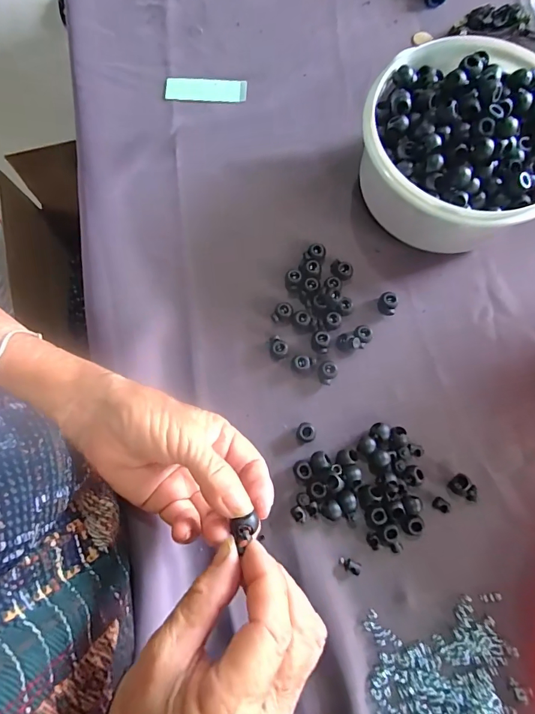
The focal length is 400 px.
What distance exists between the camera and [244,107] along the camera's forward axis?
391 mm

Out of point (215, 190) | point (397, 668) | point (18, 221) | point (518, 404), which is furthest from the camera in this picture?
point (18, 221)

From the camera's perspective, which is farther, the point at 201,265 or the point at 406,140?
the point at 201,265

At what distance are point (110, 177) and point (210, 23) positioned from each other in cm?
20.7

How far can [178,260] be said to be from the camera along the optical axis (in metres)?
0.36

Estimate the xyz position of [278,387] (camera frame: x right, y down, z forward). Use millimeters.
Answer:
(9, 25, 332)

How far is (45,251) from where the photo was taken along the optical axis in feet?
2.30

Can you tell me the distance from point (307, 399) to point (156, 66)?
35.9cm

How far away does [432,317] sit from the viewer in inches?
13.51

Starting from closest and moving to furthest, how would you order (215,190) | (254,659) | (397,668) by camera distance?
(254,659)
(397,668)
(215,190)

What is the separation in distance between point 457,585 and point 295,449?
0.15 meters

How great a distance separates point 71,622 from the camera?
0.21 meters

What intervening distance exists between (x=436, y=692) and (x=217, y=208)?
1.352 ft

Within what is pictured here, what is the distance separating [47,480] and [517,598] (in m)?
0.33

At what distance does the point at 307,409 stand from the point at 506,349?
0.574ft

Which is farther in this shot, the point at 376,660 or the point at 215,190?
the point at 215,190

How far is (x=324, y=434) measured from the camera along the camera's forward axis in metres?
0.32

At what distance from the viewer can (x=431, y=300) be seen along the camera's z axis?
0.34 m

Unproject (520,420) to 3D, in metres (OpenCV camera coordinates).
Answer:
(0.205, 0.051, 0.325)

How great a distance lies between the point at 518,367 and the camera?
33.4cm

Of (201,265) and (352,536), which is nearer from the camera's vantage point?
(352,536)

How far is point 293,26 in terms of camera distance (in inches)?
16.20

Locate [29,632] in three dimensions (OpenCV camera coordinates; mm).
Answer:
(-114, 132, 194)
